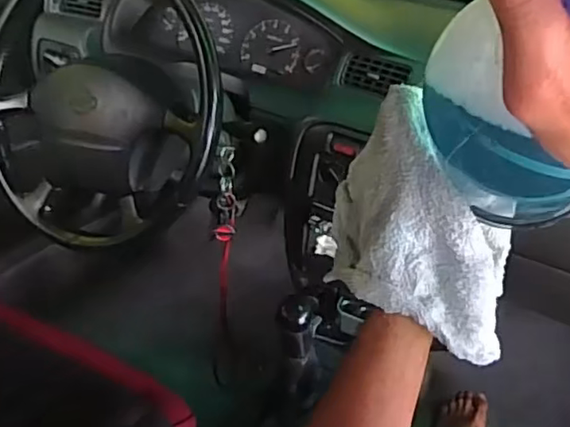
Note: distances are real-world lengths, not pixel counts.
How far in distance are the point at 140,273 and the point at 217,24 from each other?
1.847 feet

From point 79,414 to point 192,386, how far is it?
0.476 m

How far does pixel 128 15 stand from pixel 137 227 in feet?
1.646

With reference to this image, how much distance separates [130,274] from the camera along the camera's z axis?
4.185 feet

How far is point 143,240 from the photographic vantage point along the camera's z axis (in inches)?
50.67

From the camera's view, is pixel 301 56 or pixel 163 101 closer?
pixel 163 101

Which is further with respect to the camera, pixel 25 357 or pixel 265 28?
pixel 265 28

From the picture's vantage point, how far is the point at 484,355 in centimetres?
38.2

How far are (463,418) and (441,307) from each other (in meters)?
0.814

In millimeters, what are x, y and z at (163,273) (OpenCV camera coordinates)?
(-267, 132, 1309)

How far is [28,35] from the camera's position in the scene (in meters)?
1.029

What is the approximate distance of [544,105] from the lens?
0.177 metres

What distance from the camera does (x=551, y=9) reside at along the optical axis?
166mm

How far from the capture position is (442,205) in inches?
13.23

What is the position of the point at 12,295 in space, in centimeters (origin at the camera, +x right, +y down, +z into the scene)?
(-51.1, 15.5, 113.3)

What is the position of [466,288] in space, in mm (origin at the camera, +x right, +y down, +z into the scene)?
(109, 45, 347)

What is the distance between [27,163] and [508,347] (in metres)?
0.983

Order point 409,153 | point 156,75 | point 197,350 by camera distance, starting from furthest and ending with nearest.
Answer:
point 197,350, point 156,75, point 409,153

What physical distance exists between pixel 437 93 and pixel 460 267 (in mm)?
115

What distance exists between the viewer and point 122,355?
4.124ft

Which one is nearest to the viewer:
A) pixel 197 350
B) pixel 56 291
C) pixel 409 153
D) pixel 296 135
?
pixel 409 153

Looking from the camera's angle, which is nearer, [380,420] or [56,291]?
[380,420]

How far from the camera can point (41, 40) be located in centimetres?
102.1
